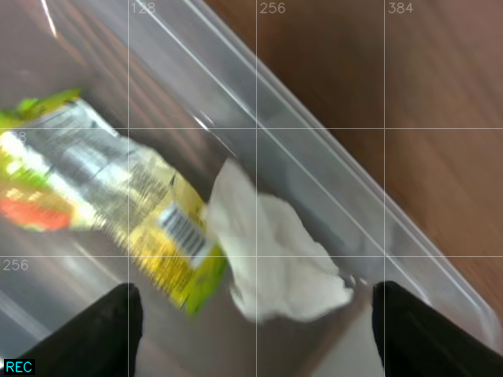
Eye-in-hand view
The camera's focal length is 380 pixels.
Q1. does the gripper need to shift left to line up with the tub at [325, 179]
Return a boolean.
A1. False

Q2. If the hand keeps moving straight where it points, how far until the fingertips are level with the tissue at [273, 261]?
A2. 9.5cm

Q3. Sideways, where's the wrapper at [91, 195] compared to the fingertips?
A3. Left: 7.6cm

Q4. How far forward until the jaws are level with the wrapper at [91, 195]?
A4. 8.1cm

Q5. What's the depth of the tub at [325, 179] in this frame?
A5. 17.4cm

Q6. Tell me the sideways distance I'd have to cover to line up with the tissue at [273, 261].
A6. Right: 0.9cm

